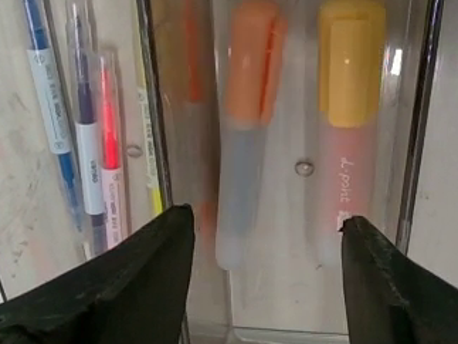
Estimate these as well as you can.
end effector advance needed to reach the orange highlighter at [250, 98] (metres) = 0.073
